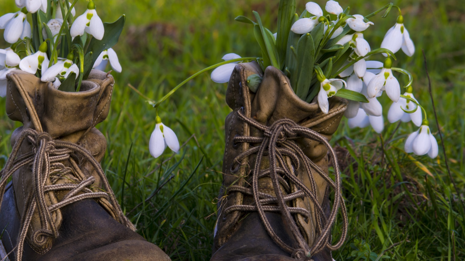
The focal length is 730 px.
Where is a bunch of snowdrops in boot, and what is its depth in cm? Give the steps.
Position in the image: (333, 66)
Opposite edges: (198, 71), (411, 86)
Size in pixels = sqrt((411 - 198)**2 + (86 - 71)**2) = 214 px
Physical size ~ 18.8 cm
Distance = focal length * physical size / size in pixels = 730 * 18.8 / 214 = 64.1 cm
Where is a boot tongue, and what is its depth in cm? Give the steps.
Position in the image: (279, 100)
Opposite edges: (248, 63), (309, 116)
Size in pixels = sqrt((309 - 248)**2 + (116 - 63)**2) = 81 px
Physical size ~ 7.0 cm
Distance = focal length * physical size / size in pixels = 730 * 7.0 / 81 = 63.1 cm
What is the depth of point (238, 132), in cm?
66.5
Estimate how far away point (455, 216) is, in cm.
73.3
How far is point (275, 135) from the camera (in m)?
0.632
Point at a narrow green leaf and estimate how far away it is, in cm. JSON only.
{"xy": [284, 25], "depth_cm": 65.4}
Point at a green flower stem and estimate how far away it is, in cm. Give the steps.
Position in the image: (200, 72)
Opposite edges: (153, 104), (255, 57)
Size in pixels = sqrt((255 - 153)**2 + (104 - 57)**2) = 112 px
Physical size ~ 9.8 cm
Distance = focal length * physical size / size in pixels = 730 * 9.8 / 112 = 63.9 cm
